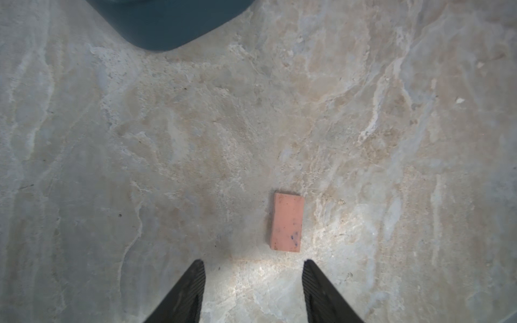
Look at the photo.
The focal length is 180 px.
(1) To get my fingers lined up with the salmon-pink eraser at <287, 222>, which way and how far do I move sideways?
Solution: 2.7 cm to the right
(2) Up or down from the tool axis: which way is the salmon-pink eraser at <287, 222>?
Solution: down
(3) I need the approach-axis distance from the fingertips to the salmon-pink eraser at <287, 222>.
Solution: approximately 5.3 cm
